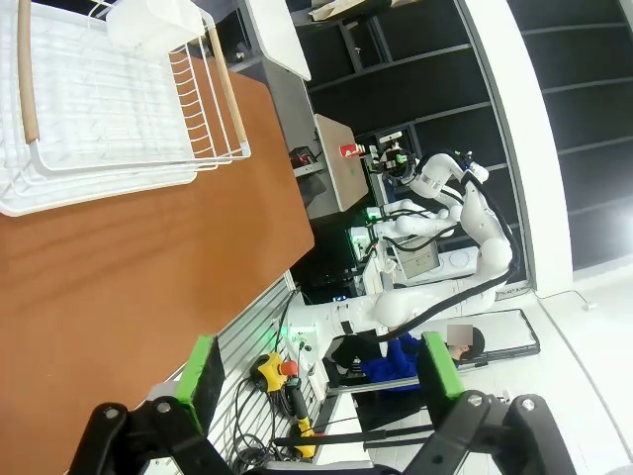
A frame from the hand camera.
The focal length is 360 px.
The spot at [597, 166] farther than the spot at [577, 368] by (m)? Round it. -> Close to 1.3 m.
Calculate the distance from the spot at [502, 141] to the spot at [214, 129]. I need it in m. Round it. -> Close to 4.0 m.
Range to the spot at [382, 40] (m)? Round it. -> About 4.3 m.
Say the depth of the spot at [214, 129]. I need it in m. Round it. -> The depth is 0.8 m.
